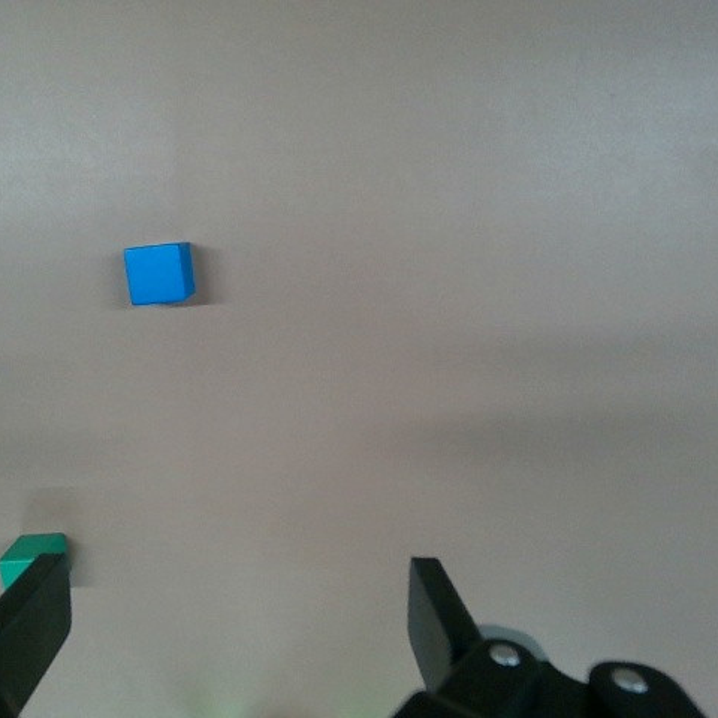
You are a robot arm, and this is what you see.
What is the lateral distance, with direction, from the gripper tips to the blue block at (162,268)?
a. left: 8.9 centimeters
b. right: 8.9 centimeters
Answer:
a.
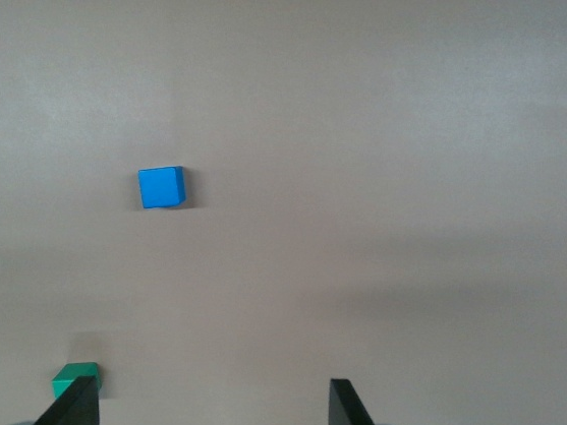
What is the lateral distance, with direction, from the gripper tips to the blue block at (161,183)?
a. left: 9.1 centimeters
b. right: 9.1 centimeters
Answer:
a.
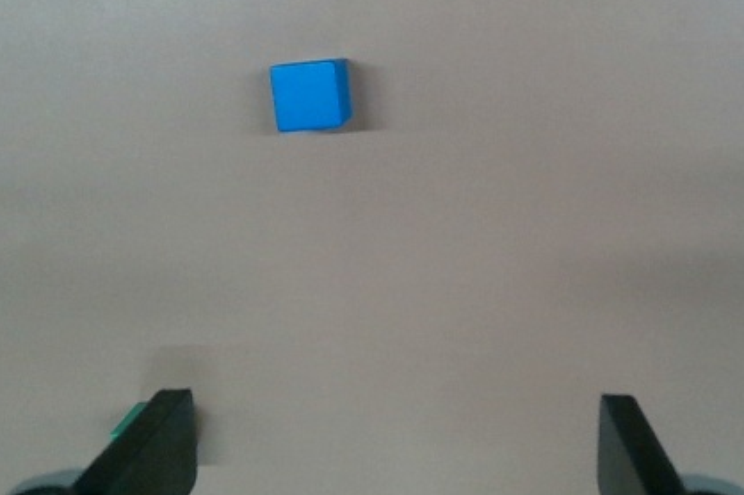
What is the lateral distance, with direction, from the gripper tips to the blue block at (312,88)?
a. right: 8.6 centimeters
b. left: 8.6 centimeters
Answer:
b.
